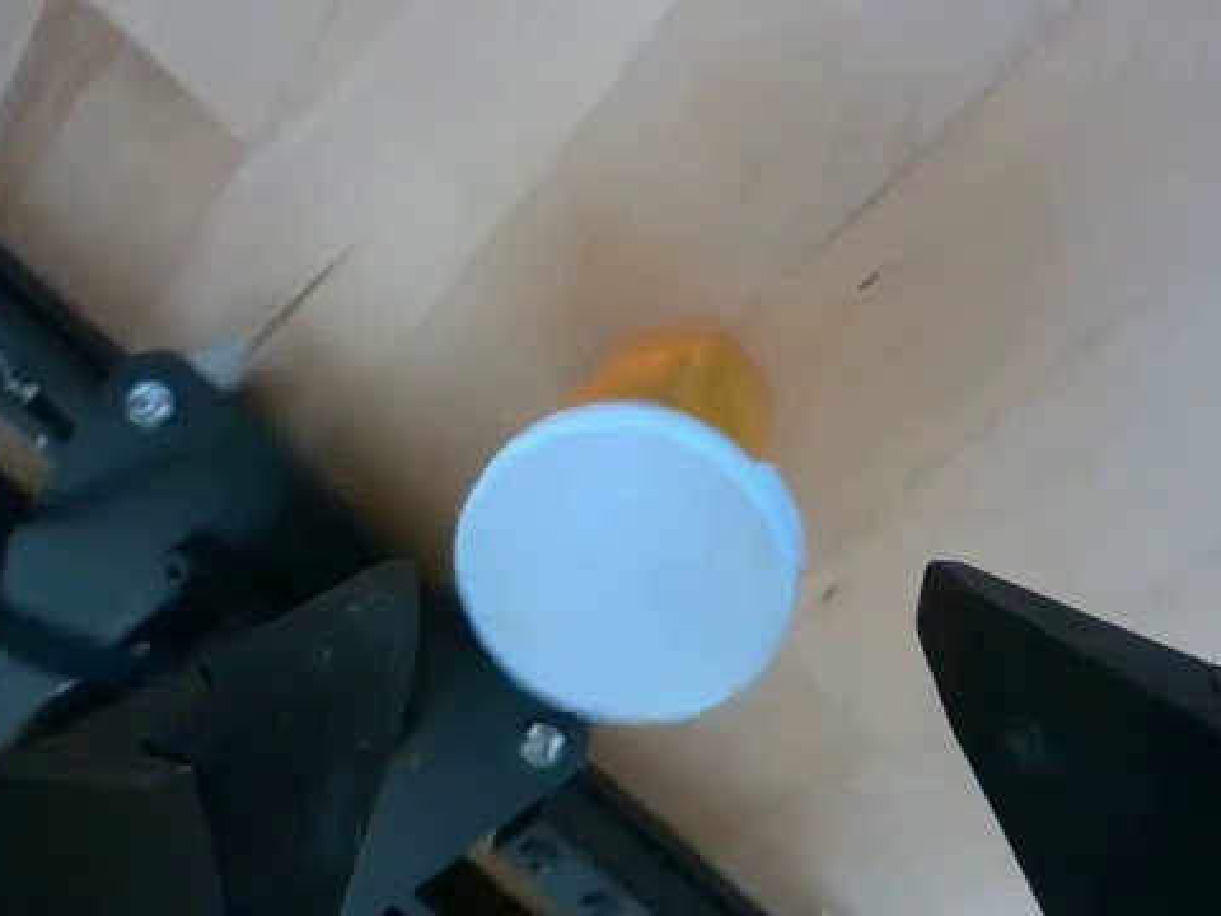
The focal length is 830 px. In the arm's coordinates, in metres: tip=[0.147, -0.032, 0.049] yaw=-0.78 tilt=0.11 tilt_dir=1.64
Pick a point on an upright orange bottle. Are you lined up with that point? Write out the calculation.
Upright orange bottle: pixel (642, 522)
Spot straight below the gripper: (660, 608)
Offset right in the image ≈ -0.003 m
Offset up in the image ≈ 0.011 m
Image right, in the arm's axes = (cos(yaw), sin(yaw)) = (cos(-0.78), sin(-0.78)) = (0.711, -0.703)
Image up, in the arm's axes = (-sin(yaw), cos(yaw)) = (0.703, 0.711)
Move = offset right × image right + offset up × image up = -0.003 × (0.711, -0.703) + 0.011 × (0.703, 0.711) = (0.006, 0.010) m
New position = tip + move = (0.147, -0.032) + (0.006, 0.010) = (0.153, -0.022) m
Length of the move = √(0.006² + 0.010²) = 0.012 m
Lined up (within 0.02 m)? 0.012 < 0.02, so yes
